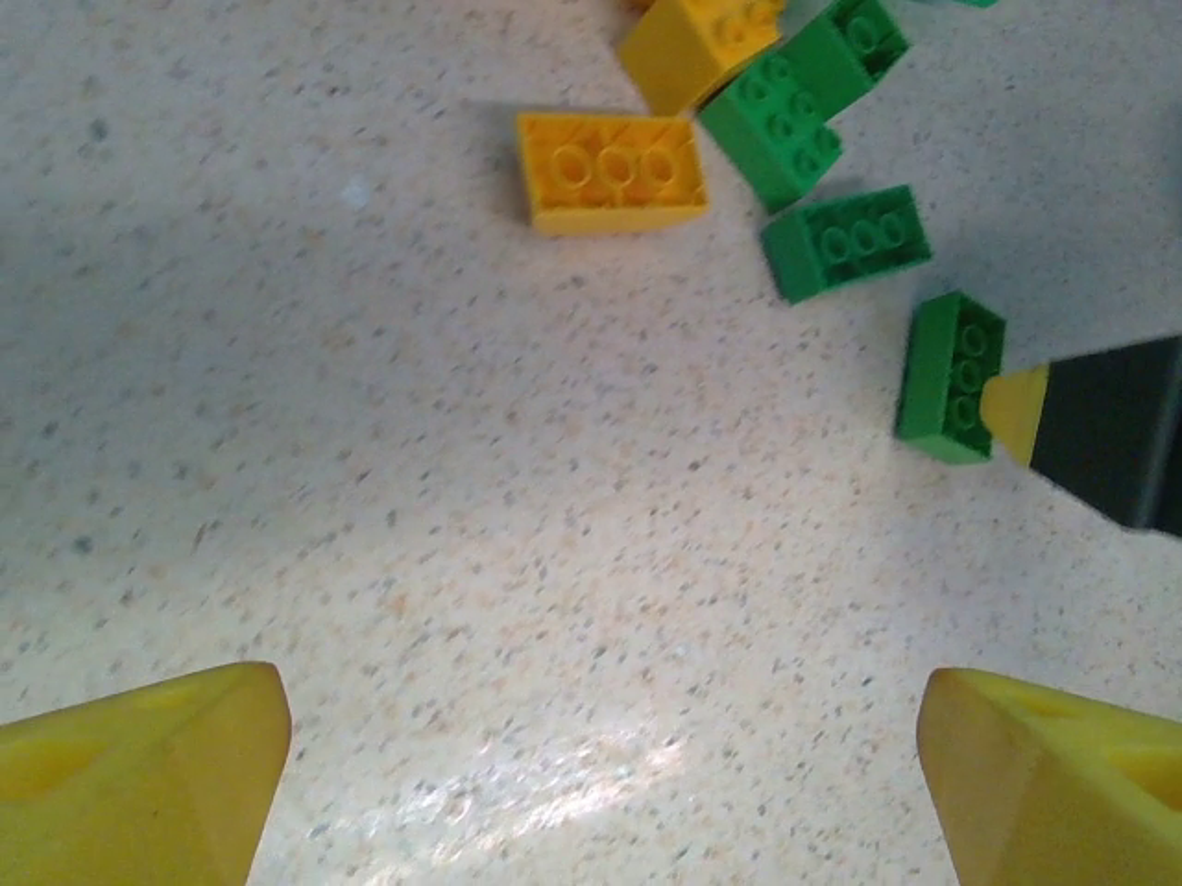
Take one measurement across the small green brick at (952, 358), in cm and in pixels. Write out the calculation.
Actual span ≈ 6.9 cm
Edges: (941, 461), (960, 292)
Apparent span = √((960 − 941)² + (461 − 292)²) = 170 px
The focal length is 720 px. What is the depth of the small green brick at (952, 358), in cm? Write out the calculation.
Depth = focal length × actual span ÷ apparent span = 720 × 6.9 ÷ 170 = 29.2 cm
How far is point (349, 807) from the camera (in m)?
0.19
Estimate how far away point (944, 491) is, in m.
0.30
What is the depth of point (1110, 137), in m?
0.40
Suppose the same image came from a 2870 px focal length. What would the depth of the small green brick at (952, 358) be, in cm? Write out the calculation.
Depth = focal length × actual span ÷ apparent span = 2870 × 6.9 ÷ 170 = 116.5 cm
